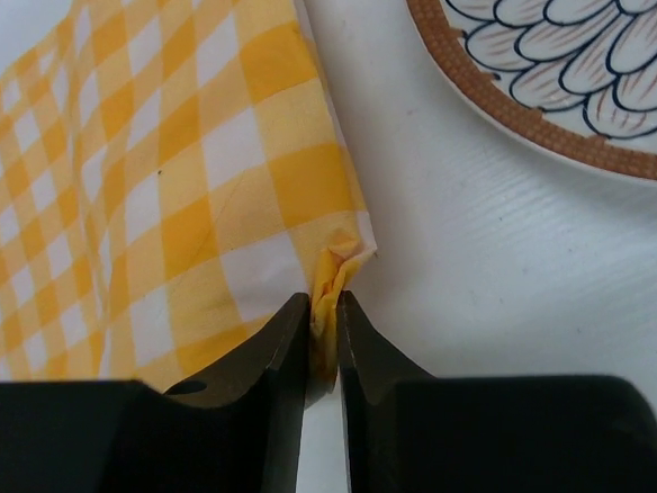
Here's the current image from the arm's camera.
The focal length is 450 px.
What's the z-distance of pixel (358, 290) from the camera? It's about 8.1 inches away.
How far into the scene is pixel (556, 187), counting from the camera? 6.6 inches or so.
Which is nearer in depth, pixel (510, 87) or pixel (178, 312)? It's pixel (510, 87).
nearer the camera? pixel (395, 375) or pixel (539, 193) Pixel (395, 375) is closer to the camera.
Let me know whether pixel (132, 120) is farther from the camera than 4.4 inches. yes
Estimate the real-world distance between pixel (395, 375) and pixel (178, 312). Estimated: 5.7 inches.
